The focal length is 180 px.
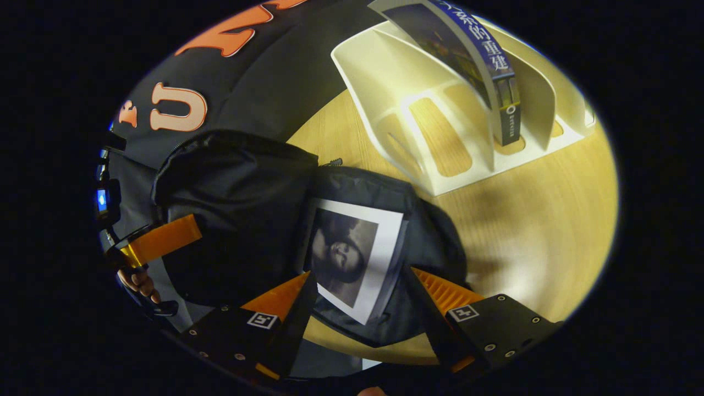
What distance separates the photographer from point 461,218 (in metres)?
0.171

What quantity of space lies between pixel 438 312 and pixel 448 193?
0.159 meters

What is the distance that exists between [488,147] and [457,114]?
83 millimetres

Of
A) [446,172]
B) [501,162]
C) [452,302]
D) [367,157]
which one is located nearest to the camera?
[452,302]

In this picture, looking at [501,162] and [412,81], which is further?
[412,81]

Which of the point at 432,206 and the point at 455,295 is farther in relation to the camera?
the point at 432,206

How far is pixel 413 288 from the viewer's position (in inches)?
4.68

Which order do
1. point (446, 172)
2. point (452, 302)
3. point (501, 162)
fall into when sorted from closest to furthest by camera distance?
point (452, 302) → point (501, 162) → point (446, 172)

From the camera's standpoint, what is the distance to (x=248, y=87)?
32.6 cm

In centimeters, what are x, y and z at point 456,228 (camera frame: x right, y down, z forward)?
(11.6, 3.3, 17.2)

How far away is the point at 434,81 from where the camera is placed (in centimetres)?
21.9

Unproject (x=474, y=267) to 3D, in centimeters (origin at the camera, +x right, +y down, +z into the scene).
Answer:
(13.0, 7.7, 14.3)

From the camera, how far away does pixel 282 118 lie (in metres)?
0.509

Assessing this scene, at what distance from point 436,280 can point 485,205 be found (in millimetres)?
110

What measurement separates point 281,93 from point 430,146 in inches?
18.22

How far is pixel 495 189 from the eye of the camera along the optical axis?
0.148 meters

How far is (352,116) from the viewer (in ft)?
1.218

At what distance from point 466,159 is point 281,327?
253 millimetres

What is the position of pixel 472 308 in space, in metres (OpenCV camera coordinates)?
(0.064, 0.064, 0.061)

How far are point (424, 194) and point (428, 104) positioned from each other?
0.620 ft

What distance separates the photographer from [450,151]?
199mm

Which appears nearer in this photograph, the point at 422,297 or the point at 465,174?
the point at 422,297

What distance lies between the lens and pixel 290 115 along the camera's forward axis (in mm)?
506
